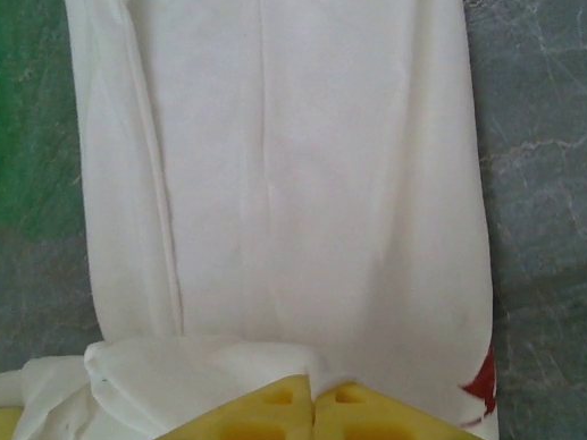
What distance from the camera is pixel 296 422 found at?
0.227 ft

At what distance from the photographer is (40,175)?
35.3 cm

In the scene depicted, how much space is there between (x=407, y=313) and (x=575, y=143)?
0.073m

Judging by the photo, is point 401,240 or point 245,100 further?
point 245,100

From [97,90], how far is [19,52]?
147mm

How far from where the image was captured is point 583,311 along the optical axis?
0.391ft

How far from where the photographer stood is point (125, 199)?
0.263m

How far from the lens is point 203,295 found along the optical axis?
0.741ft

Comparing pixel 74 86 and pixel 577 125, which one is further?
pixel 74 86

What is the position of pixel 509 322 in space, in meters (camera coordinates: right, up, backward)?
(0.067, -0.032, -0.132)

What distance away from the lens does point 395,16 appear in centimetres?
15.3

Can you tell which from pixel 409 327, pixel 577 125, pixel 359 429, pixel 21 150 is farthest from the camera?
pixel 21 150

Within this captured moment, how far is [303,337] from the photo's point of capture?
17.8 centimetres

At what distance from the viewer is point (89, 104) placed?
282 mm

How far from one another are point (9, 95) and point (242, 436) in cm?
41.7

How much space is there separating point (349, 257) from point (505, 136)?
6.7 centimetres

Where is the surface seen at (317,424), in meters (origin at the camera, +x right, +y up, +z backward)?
(0.004, -0.032, -0.068)

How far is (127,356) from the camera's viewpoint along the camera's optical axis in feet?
0.485

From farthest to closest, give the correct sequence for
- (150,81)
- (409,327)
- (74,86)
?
(74,86)
(150,81)
(409,327)

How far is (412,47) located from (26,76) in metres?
0.335

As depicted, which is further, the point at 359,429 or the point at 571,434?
the point at 571,434

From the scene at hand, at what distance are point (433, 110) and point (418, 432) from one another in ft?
0.353

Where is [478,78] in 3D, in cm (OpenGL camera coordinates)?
(5.8, 4.4, -13.6)
